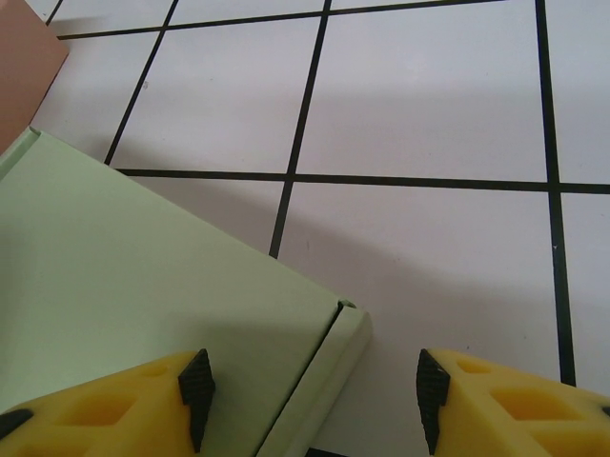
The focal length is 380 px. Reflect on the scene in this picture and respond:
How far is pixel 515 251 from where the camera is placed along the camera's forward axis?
12.8 centimetres

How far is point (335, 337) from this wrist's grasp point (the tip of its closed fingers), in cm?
1.0

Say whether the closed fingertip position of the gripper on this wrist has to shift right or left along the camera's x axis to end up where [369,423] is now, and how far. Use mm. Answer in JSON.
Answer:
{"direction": "right", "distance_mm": 18}

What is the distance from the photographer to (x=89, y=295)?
11.3cm

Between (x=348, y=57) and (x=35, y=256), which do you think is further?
(x=348, y=57)

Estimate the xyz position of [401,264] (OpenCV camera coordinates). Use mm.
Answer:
(35, 11, 135)

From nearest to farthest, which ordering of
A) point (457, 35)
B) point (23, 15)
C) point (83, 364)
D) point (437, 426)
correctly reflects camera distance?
point (437, 426), point (83, 364), point (457, 35), point (23, 15)

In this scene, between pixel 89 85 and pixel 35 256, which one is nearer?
pixel 35 256

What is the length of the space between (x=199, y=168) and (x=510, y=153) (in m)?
0.131

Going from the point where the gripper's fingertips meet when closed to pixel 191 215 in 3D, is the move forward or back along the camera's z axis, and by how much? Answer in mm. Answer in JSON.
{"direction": "forward", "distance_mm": 22}

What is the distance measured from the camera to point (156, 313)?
10.5 cm

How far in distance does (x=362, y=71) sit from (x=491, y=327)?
124 millimetres

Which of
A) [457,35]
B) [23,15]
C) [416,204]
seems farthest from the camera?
[23,15]

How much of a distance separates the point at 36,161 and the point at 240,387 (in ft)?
0.393

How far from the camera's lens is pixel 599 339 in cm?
11.2

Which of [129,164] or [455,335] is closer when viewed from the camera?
[455,335]

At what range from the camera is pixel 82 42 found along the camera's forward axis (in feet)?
0.783

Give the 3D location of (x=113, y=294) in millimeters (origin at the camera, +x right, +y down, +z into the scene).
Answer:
(-57, 18, 111)

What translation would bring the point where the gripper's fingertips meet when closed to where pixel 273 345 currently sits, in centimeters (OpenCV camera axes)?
(-1.0, -0.6, 0.1)

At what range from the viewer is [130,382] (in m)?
0.074

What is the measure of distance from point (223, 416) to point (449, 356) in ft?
0.181

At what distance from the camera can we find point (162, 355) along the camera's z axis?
0.101m

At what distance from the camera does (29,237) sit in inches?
5.05

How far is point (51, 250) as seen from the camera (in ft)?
0.405

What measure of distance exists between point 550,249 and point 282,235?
0.312ft

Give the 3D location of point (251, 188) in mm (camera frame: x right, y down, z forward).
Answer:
(-23, -19, 164)
